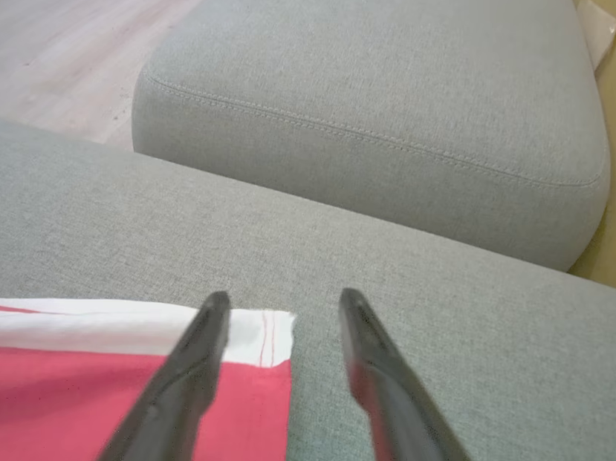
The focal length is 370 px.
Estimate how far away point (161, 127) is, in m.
0.437
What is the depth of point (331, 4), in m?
0.458
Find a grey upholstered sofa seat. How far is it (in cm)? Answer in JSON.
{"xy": [386, 95], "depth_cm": 37.5}
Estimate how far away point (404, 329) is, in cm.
20.2
